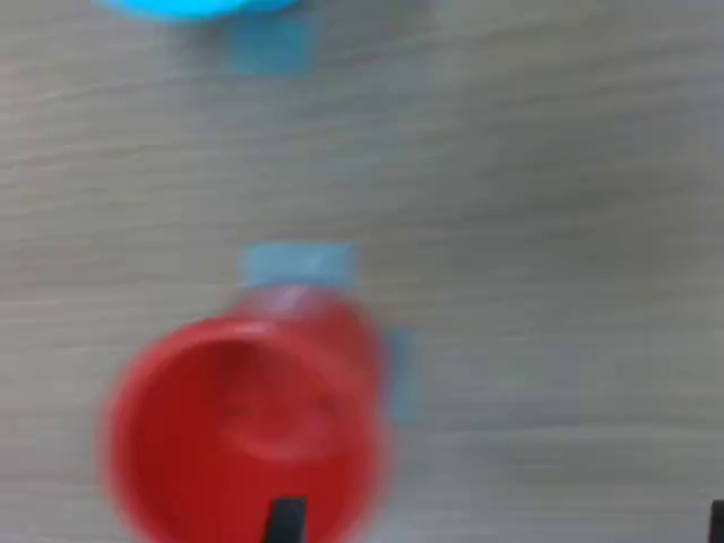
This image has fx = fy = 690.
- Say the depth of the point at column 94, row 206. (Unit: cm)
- The depth is 28.8 centimetres.
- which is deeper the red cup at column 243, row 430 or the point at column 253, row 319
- The red cup at column 243, row 430 is further.
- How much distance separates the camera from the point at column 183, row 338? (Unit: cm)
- The camera is 21.7 centimetres from the point at column 183, row 338.
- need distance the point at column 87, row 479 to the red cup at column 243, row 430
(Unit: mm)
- It's about 85 millimetres.
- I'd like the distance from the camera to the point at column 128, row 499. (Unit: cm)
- I'd say 24.1 centimetres.
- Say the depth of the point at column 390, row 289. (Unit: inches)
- 11.0 inches, roughly.
